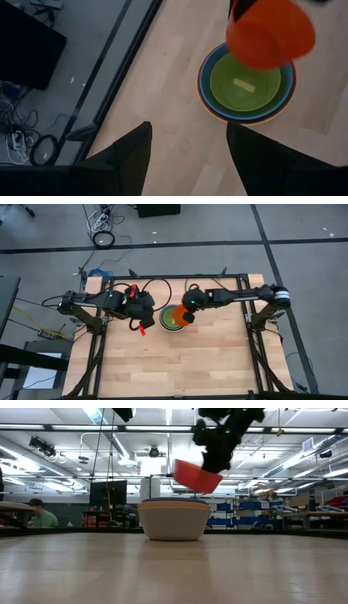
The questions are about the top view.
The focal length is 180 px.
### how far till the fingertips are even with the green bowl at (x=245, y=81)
9.8 inches

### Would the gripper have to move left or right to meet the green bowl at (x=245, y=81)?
right

